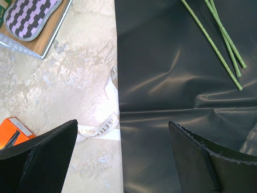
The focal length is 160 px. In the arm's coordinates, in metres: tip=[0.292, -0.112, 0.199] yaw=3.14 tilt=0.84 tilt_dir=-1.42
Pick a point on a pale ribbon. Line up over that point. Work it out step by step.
Pale ribbon: at (108, 120)
Spot straight below the gripper: (141, 108)
Error right in the image: about -0.070 m
Error up in the image: about -0.027 m
Image right, in the arm's axes = (cos(yaw), sin(yaw)) = (cos(3.14), sin(3.14)) = (-1.000, 0.002)
Image up, in the arm's axes = (-sin(yaw), cos(yaw)) = (-0.002, -1.000)
Move = error right * image right + error up * image up = -0.070 * (-1.000, 0.002) + (-0.027) * (-0.002, -1.000) = (0.070, 0.027) m
New position = tip + move = (0.292, -0.112) + (0.070, 0.027) = (0.362, -0.085) m
Length of the move = sqrt(0.070^2 + 0.027^2) = 0.075 m
Lined up already (within 0.02 m)? 0.075 >= 0.02, so no
